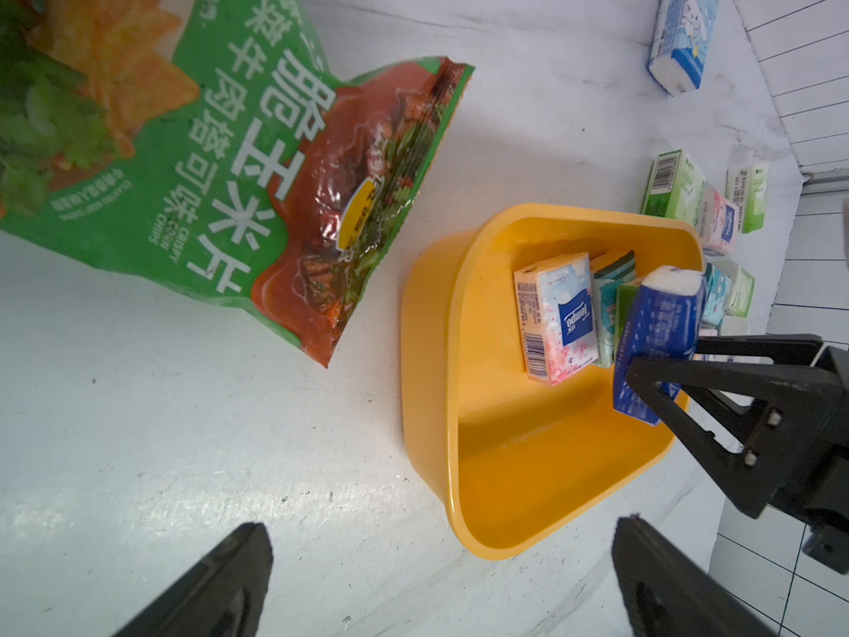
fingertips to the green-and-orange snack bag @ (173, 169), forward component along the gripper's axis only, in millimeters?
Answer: The green-and-orange snack bag @ (173, 169): 51 mm.
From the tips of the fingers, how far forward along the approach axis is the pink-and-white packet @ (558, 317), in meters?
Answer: 0.150 m in the pointing direction.
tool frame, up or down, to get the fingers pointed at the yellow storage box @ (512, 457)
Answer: For pointing at the yellow storage box @ (512, 457), the required vertical shift in the tool frame is down.
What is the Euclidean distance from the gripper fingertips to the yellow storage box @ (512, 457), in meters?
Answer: Around 0.177 m to the yellow storage box @ (512, 457).
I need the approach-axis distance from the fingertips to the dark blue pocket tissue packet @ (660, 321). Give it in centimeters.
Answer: 11.3 cm more.
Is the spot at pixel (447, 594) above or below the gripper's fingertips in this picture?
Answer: The spot at pixel (447, 594) appears below the gripper's fingertips in the picture.
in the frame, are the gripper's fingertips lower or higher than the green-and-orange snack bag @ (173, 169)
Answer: In the frame, the gripper's fingertips appear lower than the green-and-orange snack bag @ (173, 169).
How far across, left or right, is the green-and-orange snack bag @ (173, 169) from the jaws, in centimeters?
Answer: From here, 7.5 cm to the left.
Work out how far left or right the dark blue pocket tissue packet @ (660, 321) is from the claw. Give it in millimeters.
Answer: Maybe 121 mm to the right.
